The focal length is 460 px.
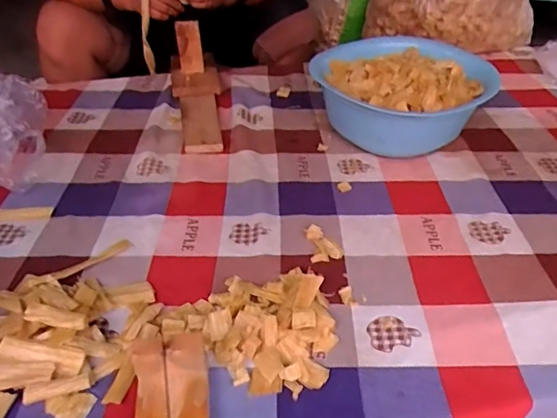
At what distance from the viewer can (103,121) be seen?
84.2 centimetres

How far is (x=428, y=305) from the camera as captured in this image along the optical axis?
499 millimetres

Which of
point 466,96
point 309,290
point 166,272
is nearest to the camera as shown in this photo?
point 309,290

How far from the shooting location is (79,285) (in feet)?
1.679

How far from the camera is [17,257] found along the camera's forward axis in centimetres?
55.1

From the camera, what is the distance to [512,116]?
81.0 cm

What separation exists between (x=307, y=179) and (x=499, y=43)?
61.2 cm

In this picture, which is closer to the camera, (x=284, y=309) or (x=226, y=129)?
(x=284, y=309)

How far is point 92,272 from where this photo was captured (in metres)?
0.538

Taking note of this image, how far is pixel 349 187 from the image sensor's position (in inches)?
25.98

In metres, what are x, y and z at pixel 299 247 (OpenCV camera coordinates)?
(0.026, 0.048, 0.564)

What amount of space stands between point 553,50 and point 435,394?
85.0 cm

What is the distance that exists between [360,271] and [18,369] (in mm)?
361

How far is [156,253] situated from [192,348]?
19.5 cm

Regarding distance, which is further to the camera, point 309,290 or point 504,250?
point 504,250

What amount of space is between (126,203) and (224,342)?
0.285 meters

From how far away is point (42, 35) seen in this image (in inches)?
39.38

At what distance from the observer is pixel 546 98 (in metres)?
0.853

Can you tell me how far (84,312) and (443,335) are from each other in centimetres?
36.9

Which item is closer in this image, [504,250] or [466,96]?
[504,250]

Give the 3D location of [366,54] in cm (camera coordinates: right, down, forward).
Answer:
(15.6, -27.3, 81.2)

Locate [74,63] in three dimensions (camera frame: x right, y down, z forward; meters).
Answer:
(-0.461, -0.330, 1.038)

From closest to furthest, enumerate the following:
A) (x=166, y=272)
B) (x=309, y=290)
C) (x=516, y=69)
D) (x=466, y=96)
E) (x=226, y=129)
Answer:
(x=309, y=290), (x=166, y=272), (x=466, y=96), (x=226, y=129), (x=516, y=69)
